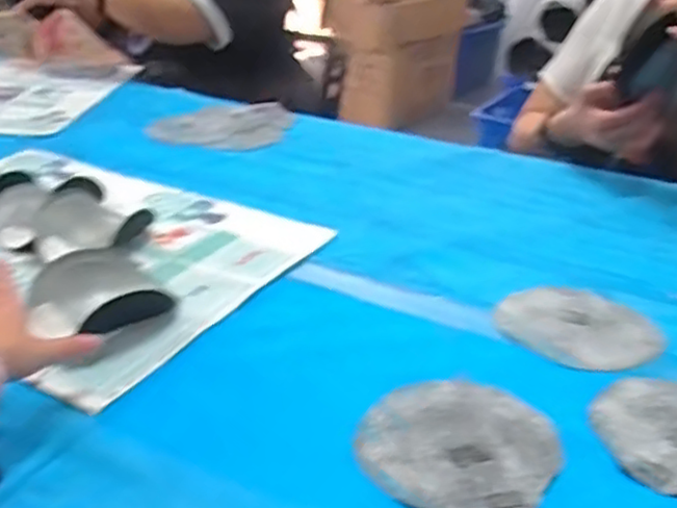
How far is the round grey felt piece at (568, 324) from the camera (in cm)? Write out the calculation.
Opposite edges: (504, 298), (654, 359)
True size: about 15.8 cm
Apparent size = sqrt((654 - 504)^2 + (359 - 298)^2) = 162 px
Focal length: about 710 px
Depth = focal length * true size / apparent size = 710 * 15.8 / 162 = 69.2 cm
